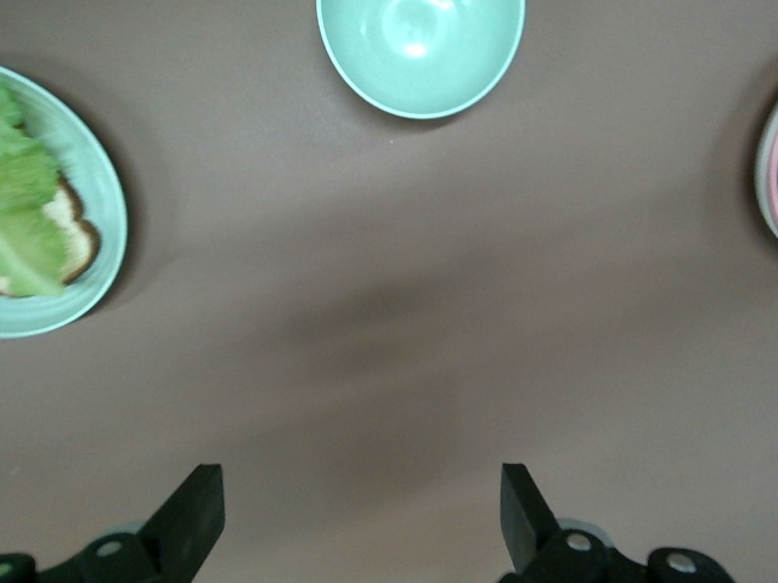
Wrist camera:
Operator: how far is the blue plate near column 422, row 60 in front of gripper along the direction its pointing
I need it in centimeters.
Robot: Around 20.7 cm forward.
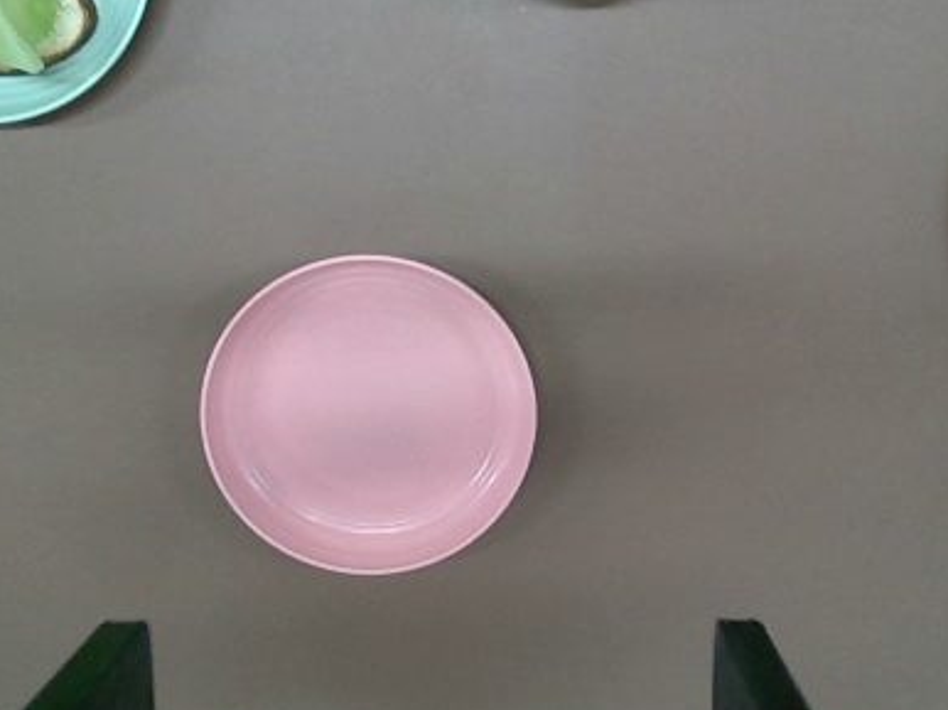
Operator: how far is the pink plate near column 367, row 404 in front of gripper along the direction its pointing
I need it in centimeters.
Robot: Around 41.9 cm forward.
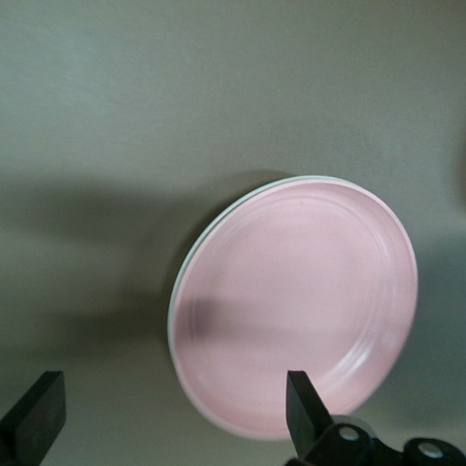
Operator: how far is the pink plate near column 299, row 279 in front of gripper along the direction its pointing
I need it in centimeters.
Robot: Around 12.7 cm forward.
